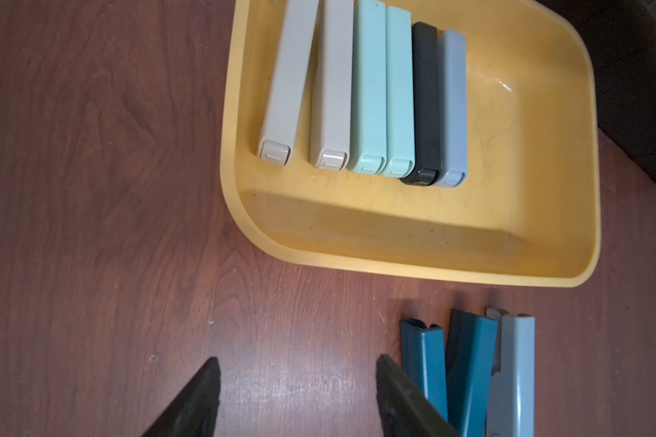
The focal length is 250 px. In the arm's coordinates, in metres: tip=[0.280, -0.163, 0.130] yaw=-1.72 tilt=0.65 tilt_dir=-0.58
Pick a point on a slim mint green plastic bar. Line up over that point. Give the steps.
Slim mint green plastic bar: at (368, 125)
Where the gripper would land: (260, 301)
Error right in the picture ≈ 0.083 m
Error up in the picture ≈ 0.137 m
Picture right, in the arm's axes = (cos(yaw), sin(yaw)) = (cos(-1.72), sin(-1.72)) = (-0.149, -0.989)
Picture up, in the arm's axes = (-sin(yaw), cos(yaw)) = (0.989, -0.149)
Move = error right * picture right + error up * picture up = 0.083 * (-0.149, -0.989) + 0.137 * (0.989, -0.149) = (0.123, -0.103) m
New position = tip + move = (0.280, -0.163) + (0.123, -0.103) = (0.403, -0.266) m
Length of the move = sqrt(0.123^2 + (-0.103)^2) = 0.160 m
Lined up before moving (within 0.02 m)? 0.160 >= 0.02, so no
